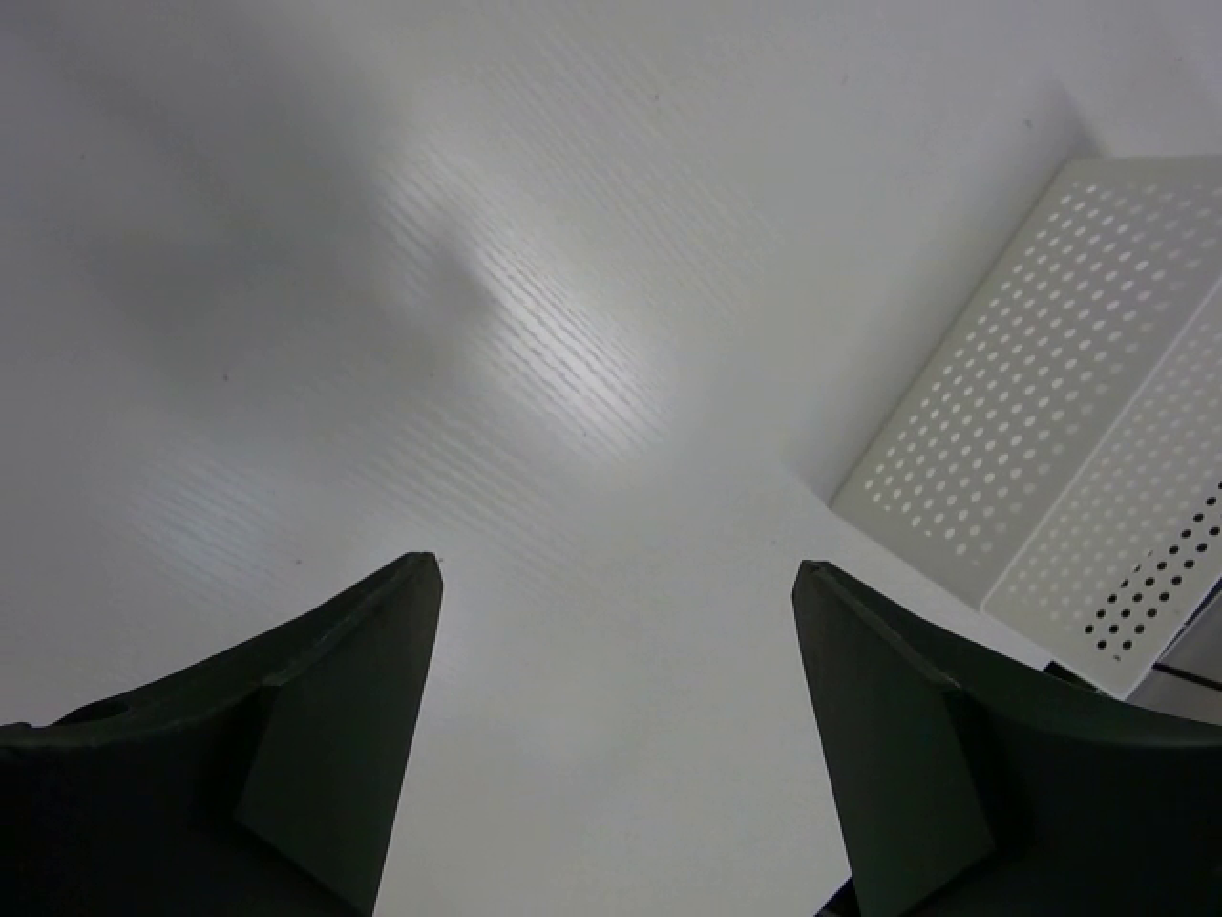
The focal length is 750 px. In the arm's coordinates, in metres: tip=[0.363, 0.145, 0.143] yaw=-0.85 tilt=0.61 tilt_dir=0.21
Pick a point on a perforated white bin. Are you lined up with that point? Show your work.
Perforated white bin: pixel (1041, 472)
Spot straight below the gripper: (479, 397)
Error right in the picture ~ 0.199 m
Error up in the picture ~ -0.026 m
Picture right, in the arm's axes = (cos(yaw), sin(yaw)) = (cos(-0.85), sin(-0.85)) = (0.660, -0.751)
Picture up, in the arm's axes = (-sin(yaw), cos(yaw)) = (0.751, 0.660)
Move = error right * picture right + error up * picture up = 0.199 * (0.660, -0.751) + (-0.026) * (0.751, 0.660) = (0.112, -0.167) m
Target = tip + move = (0.363, 0.145) + (0.112, -0.167) = (0.475, -0.022) m
Distance to move = sqrt(0.112**2 + (-0.167)**2) = 0.201 m
Lined up (within 0.02 m)? 0.201 >= 0.02, so no
